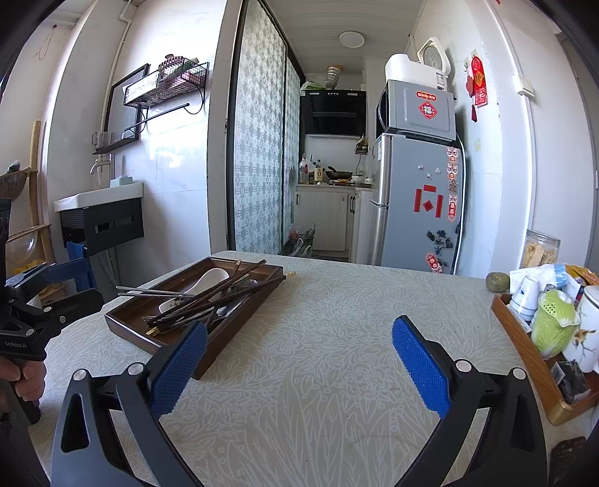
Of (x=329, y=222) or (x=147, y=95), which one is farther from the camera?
(x=329, y=222)

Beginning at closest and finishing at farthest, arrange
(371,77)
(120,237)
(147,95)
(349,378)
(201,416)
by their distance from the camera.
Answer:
(201,416) → (349,378) → (147,95) → (120,237) → (371,77)

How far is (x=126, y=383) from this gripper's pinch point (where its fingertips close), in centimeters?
9.8

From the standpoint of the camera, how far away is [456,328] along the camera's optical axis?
0.276m

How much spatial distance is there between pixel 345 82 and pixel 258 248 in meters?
2.258

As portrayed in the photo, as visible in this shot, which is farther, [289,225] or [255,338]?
[289,225]

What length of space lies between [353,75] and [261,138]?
1.806 metres

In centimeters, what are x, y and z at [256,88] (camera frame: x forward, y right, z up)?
(113.8, -26.1, 101.0)

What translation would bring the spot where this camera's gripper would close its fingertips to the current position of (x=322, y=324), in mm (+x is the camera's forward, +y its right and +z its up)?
(182, 32, -64)

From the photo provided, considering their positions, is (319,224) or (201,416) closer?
(201,416)

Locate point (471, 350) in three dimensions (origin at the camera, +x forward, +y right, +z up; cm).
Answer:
(22.4, 23.2, -13.1)

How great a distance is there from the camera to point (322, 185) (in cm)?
221.7

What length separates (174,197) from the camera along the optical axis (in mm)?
832

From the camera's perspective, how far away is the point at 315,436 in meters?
0.146

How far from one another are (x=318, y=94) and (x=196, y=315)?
8.568 feet

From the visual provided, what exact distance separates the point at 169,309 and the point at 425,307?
0.402 metres

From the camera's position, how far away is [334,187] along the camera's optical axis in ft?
7.194

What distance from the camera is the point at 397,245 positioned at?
0.941 m

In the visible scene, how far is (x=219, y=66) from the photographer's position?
0.669 meters

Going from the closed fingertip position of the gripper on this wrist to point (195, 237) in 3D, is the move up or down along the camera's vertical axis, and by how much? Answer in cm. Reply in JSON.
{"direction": "up", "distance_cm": 10.0}

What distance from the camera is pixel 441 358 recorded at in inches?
2.70

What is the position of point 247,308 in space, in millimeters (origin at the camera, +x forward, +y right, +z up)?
(313, -73, -78)

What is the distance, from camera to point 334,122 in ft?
7.727

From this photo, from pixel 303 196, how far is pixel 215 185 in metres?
1.513

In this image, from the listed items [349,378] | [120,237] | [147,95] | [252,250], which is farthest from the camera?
[252,250]

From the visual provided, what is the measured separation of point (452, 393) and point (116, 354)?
0.330 m

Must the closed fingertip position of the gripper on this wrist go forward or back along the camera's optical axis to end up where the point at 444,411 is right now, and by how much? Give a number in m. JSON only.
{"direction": "back", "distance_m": 0.077}
